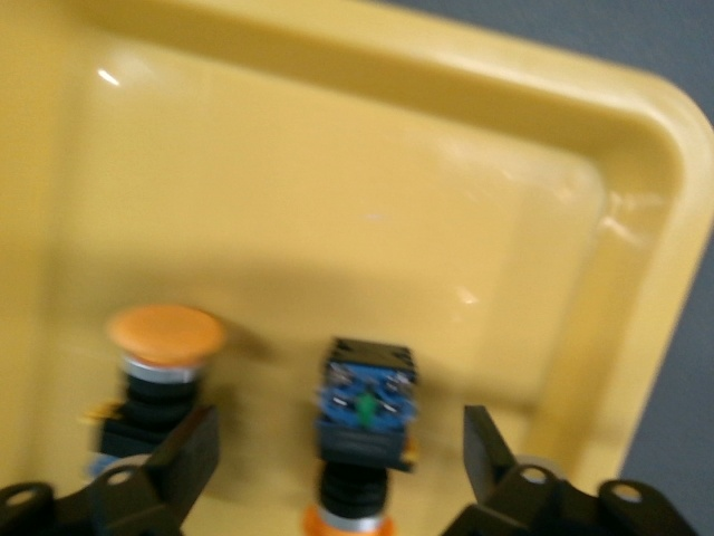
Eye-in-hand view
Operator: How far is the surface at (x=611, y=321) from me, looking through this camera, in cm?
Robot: The surface at (x=611, y=321) sits about 15.8cm away.
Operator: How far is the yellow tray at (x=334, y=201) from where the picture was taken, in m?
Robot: It's roughly 0.174m from the lens.
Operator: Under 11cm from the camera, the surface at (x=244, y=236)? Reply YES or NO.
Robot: NO
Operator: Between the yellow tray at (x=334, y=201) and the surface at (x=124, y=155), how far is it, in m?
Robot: I'd say 0.087m.
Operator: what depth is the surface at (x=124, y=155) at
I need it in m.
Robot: Estimated at 0.174m.
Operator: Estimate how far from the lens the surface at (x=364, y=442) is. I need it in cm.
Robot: Approximately 15.4cm.
